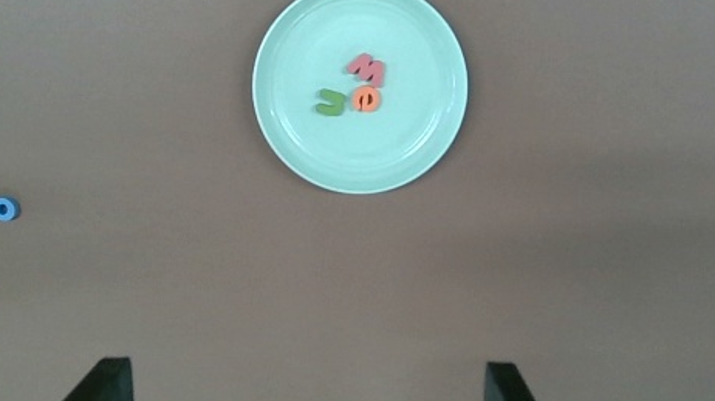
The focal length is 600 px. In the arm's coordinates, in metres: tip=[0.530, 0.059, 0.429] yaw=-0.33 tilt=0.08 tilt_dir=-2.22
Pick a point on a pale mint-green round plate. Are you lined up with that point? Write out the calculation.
Pale mint-green round plate: at (355, 150)
Going straight down, the gripper lands at: (349, 132)
Error right in the image: about 0.005 m
Error up in the image: about -0.017 m
Image right, in the arm's axes = (cos(yaw), sin(yaw)) = (cos(-0.33), sin(-0.33)) = (0.946, -0.324)
Image up, in the arm's axes = (-sin(yaw), cos(yaw)) = (0.324, 0.946)
Move = error right * image right + error up * image up = 0.005 * (0.946, -0.324) + (-0.017) * (0.324, 0.946) = (-0.001, -0.018) m
Target = tip + move = (0.530, 0.059) + (-0.001, -0.018) = (0.529, 0.041) m
Distance to move = sqrt((-0.001)^2 + (-0.018)^2) = 0.018 m
Lined up (within 0.02 m)? 0.018 < 0.02, so yes
